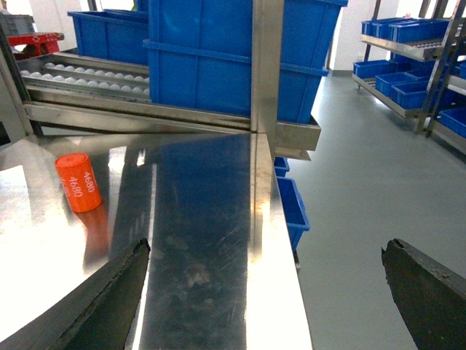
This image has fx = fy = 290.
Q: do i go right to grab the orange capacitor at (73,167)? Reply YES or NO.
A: NO.
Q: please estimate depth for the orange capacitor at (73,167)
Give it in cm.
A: 41.7 cm.
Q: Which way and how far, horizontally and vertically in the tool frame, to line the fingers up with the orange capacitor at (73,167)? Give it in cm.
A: Left 25.1 cm; down 12.1 cm.
